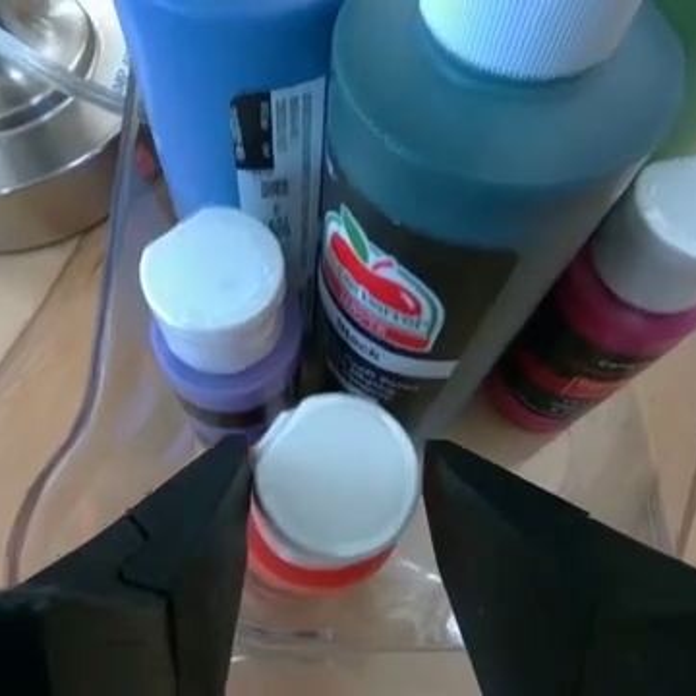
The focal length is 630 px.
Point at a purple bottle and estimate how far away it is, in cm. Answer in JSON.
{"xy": [221, 329], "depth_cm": 11.4}
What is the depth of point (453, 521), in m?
0.09
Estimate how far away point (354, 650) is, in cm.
18.4
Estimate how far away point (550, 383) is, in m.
0.17
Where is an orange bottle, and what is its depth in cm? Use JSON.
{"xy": [325, 507], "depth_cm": 10.2}
